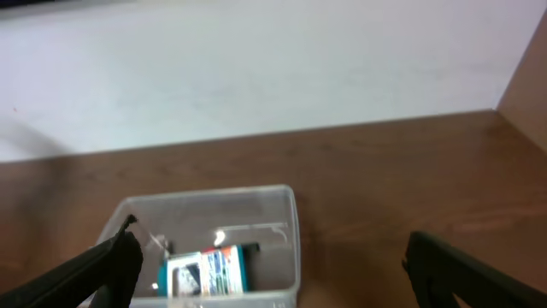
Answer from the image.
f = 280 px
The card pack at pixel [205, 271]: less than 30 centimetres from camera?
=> no
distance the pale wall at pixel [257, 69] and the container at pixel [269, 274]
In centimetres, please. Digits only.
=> 43.7
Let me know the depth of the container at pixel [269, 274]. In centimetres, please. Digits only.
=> 46.6
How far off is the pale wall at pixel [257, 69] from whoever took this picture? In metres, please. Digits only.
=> 0.642
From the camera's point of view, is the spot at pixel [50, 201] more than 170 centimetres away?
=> no
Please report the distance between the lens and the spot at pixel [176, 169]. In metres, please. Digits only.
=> 0.702
